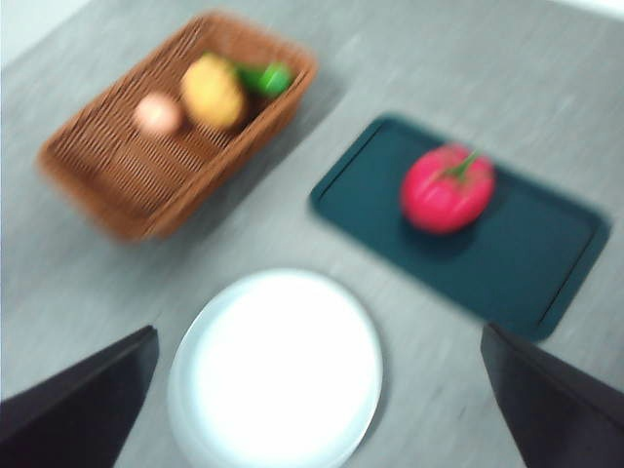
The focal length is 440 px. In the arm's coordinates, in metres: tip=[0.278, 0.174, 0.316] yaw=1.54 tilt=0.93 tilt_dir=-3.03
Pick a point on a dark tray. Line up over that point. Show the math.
Dark tray: pixel (517, 265)
Spot straight below the gripper: (379, 448)
Offset right in the image: about 0.138 m
Offset up in the image: about 0.154 m
Image right, in the arm's axes = (cos(yaw), sin(yaw)) = (cos(1.54), sin(1.54)) = (0.031, 1.000)
Image up, in the arm's axes = (-sin(yaw), cos(yaw)) = (-1.000, 0.031)
Move = offset right * image right + offset up * image up = 0.138 * (0.031, 1.000) + 0.154 * (-1.000, 0.031) = (-0.150, 0.143) m
Target = tip + move = (0.278, 0.174) + (-0.150, 0.143) = (0.128, 0.317) m
Length of the move = sqrt((-0.150)^2 + 0.143^2) = 0.207 m
Lined up before the move (within 0.02 m)? 0.207 >= 0.02, so no
